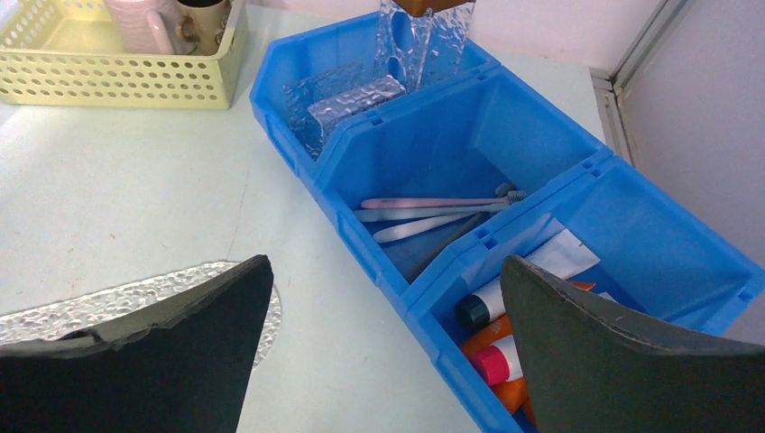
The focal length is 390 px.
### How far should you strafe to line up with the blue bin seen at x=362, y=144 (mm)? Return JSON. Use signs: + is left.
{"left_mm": 21}

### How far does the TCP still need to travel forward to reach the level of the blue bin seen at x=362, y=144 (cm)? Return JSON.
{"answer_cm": 19.7}

